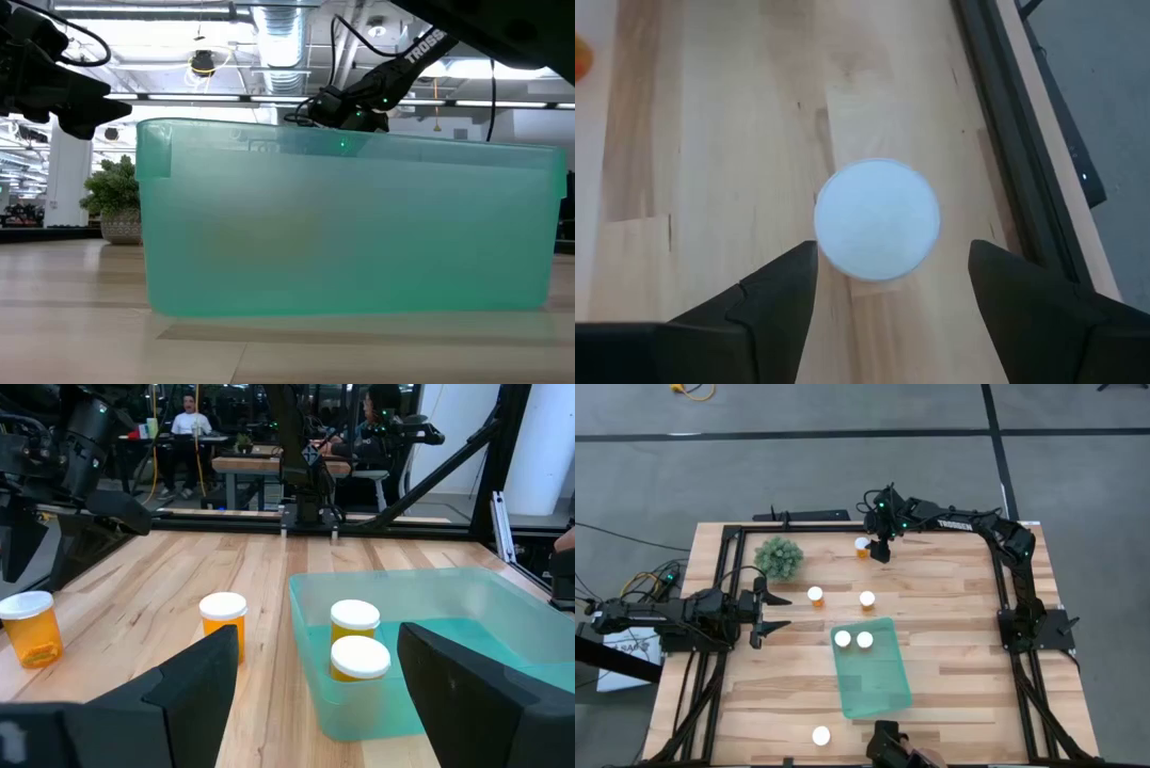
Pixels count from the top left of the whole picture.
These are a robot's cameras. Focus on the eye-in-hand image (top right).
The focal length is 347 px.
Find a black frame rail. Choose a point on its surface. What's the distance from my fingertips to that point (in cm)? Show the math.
Where the fingertips would meet: pixel (895, 253), depth ≈ 10.9 cm
Black frame rail: pixel (1020, 139), depth ≈ 19.4 cm
Ahead = object depth − fingertip depth = 19.4 − 10.9 = 8.5 cm
Right of the fingertips ≈ 7.9 cm
Down from the fingertips ≈ -5.0 cm
Distance = √(ahead² + right² + down²) = √(8.5² + 7.9² + (-5.0)²) = 12.6 cm
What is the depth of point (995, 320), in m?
0.09
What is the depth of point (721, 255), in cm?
18.2
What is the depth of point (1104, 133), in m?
1.20
